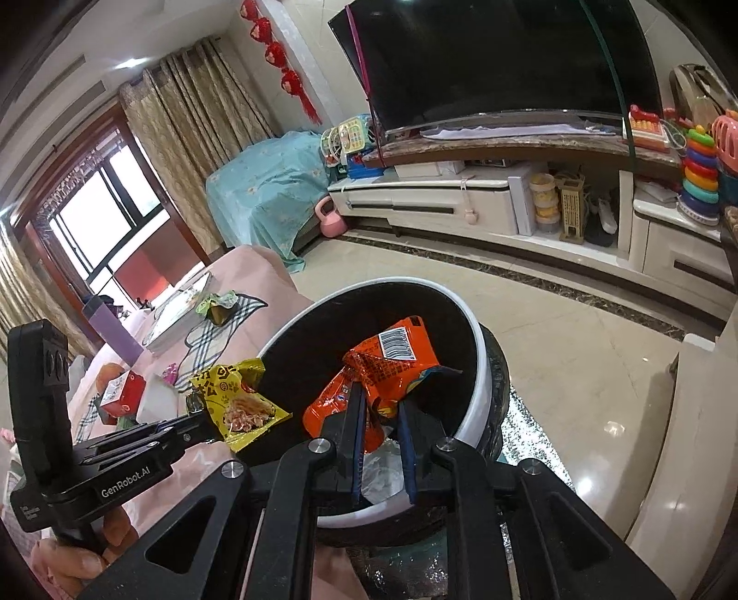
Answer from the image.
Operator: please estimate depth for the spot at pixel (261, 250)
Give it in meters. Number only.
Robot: 0.708
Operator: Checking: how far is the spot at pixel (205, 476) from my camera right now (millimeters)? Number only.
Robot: 192
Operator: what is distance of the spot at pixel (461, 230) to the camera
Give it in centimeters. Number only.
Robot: 104.3
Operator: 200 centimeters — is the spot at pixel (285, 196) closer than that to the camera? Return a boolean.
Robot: true
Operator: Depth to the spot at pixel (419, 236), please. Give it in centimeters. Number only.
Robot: 131.2
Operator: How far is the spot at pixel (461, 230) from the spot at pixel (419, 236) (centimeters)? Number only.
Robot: 29.9
